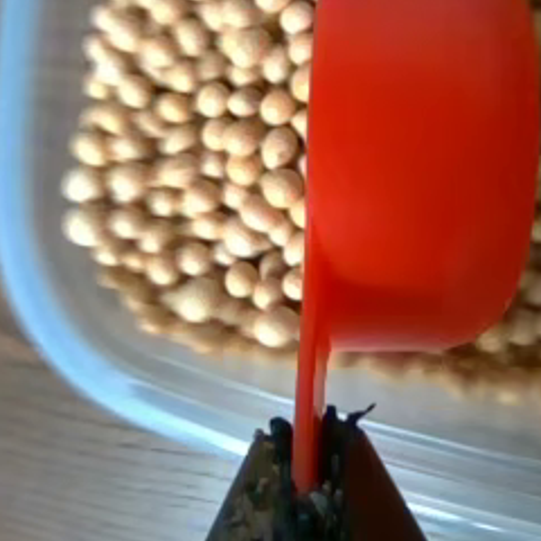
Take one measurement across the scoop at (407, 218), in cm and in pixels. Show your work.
True size ≈ 2.8 cm
Edges: (308, 214), (529, 225)
Size in the image = √((529 - 308)² + (225 - 214)²) = 221 px
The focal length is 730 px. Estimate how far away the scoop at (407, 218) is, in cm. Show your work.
Depth = focal length × true size / size in the image = 730 × 2.8 / 221 = 9.2 cm
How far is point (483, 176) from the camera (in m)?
0.091
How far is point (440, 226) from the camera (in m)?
0.091
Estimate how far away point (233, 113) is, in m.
0.132
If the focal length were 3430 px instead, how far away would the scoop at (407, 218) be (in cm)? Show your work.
Depth = focal length × true size / size in the image = 3430 × 2.8 / 221 = 43.5 cm
